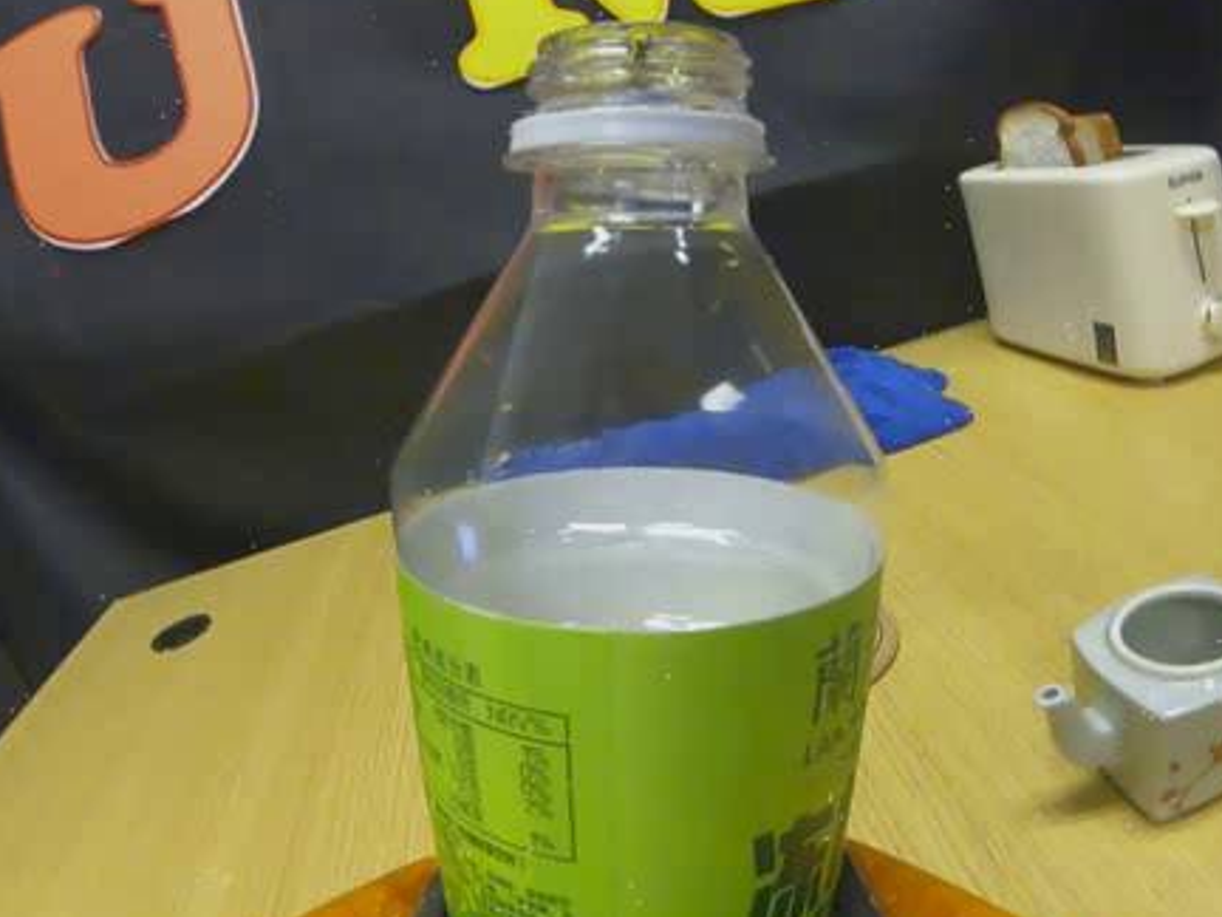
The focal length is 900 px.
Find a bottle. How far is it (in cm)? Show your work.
Location: (632, 485)
Endpoints: (400, 591), (878, 591)
Span in pixels = 878 − 400 = 478 px
Actual span ≈ 5.0 cm
Distance from the camera = focal length × actual span ÷ span in pixels = 900 × 5.0 ÷ 478 = 9.4 cm
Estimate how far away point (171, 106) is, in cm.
62.1
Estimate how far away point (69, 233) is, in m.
0.638
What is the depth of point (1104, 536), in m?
0.367
